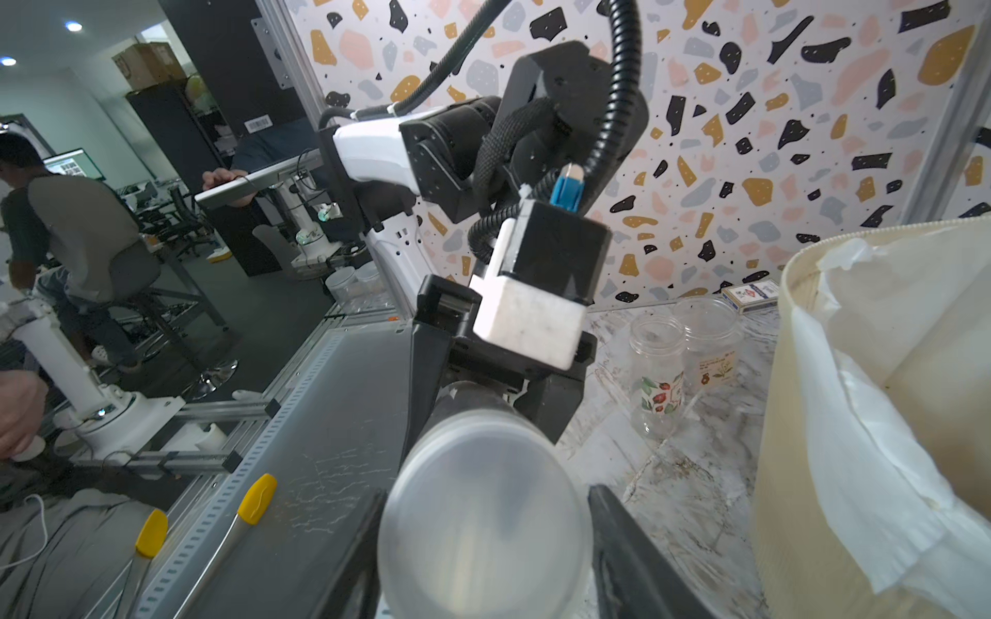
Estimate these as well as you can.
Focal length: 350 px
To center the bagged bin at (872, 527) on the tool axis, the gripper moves 0.158 meters to the right and 0.052 meters down.
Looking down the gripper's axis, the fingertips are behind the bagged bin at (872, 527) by 0.029 meters.
